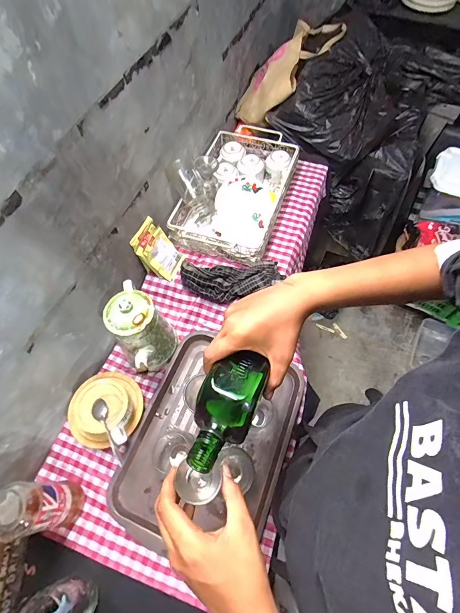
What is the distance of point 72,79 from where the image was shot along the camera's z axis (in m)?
0.46

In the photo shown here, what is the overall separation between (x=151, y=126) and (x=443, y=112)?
51.34 inches

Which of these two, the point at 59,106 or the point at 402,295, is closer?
the point at 402,295

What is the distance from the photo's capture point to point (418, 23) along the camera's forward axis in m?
1.24

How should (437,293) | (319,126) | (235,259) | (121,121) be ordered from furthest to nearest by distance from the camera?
(319,126) > (235,259) > (121,121) > (437,293)

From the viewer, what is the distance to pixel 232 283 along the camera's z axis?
779 mm

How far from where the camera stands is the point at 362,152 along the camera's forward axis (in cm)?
105.4

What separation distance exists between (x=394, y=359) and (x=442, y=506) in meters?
1.47

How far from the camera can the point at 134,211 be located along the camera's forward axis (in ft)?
2.35

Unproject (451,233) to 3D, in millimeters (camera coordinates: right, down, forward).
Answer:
(872, -288, 1243)

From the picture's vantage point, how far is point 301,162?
1.00m

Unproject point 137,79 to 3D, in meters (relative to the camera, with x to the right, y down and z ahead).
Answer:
(-0.173, -0.424, 0.590)

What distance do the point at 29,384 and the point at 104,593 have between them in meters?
0.39

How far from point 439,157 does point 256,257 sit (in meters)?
1.04

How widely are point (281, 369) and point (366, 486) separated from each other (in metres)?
0.14

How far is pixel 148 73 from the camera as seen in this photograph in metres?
0.61

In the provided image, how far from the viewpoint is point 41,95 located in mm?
423

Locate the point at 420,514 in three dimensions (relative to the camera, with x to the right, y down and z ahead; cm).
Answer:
(13.9, 15.1, 23.0)

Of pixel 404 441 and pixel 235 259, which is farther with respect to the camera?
pixel 235 259

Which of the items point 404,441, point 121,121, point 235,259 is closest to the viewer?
point 404,441

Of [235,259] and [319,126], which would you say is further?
[319,126]

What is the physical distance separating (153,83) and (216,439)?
67.9 cm

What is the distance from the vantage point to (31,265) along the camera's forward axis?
0.48m
